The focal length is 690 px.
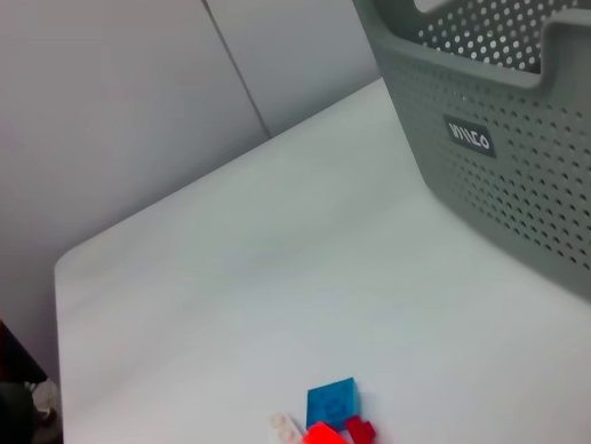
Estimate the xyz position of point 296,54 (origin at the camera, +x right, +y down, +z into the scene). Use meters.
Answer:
(0.002, -0.202, 0.843)

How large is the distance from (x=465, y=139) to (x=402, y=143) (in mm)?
258

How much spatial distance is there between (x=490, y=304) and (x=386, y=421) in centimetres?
10.6

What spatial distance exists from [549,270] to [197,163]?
1.686 feet

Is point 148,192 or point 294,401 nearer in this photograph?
point 294,401

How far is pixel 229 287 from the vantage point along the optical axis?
60.7cm

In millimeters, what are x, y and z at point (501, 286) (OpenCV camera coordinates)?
(138, 43, 458)

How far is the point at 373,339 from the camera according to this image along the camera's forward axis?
0.470 metres

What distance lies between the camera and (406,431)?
392mm

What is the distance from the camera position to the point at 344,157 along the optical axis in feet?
2.370

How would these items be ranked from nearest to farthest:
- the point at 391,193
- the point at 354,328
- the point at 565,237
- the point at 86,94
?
the point at 565,237 → the point at 354,328 → the point at 391,193 → the point at 86,94

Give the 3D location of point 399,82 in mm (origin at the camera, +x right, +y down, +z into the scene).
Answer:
(74, -99, 492)

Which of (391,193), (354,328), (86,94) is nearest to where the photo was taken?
(354,328)

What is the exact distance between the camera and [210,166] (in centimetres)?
86.0

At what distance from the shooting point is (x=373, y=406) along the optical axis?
0.419 meters

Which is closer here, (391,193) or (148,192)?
(391,193)

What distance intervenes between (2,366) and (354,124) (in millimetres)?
998

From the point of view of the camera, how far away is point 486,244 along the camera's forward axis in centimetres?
50.1

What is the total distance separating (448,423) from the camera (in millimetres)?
385

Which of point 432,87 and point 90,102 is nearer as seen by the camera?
point 432,87

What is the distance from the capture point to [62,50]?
0.753 m

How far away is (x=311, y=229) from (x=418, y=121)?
167mm

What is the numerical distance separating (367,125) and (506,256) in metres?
0.322
